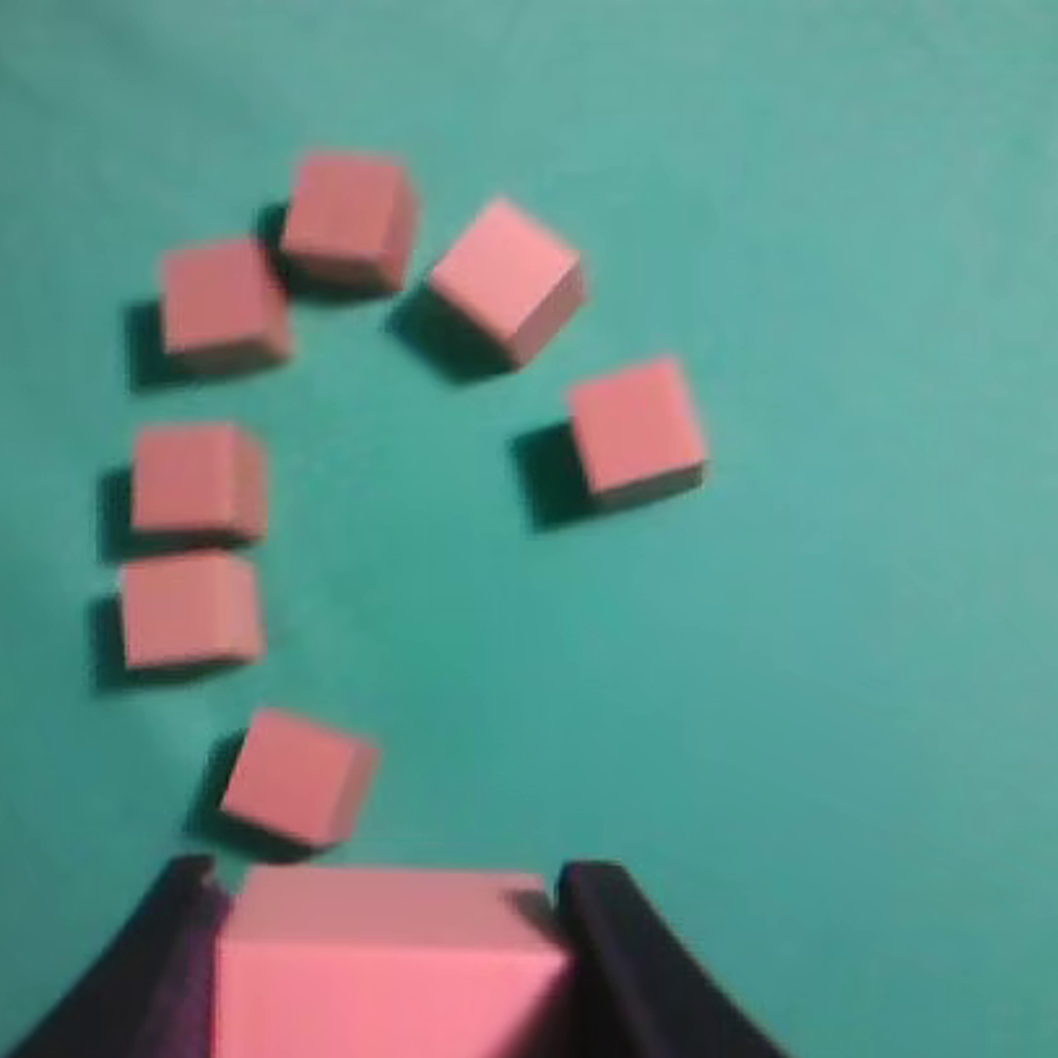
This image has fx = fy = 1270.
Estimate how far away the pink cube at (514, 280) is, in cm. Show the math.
True size ≈ 3.8 cm
Opposite edges: (464, 235), (562, 323)
Size in the image = sqrt((562 - 464)^2 + (323 - 235)^2) = 132 px
Depth = focal length * true size / size in the image = 1270 * 3.8 / 132 = 36.6 cm
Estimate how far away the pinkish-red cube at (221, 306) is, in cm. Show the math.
True size ≈ 3.8 cm
Opposite edges: (211, 242), (232, 370)
Size in the image = sqrt((232 - 211)^2 + (370 - 242)^2) = 130 px
Depth = focal length * true size / size in the image = 1270 * 3.8 / 130 = 37.1 cm
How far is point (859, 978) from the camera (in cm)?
33.5
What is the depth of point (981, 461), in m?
0.350
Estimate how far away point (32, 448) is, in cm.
41.8
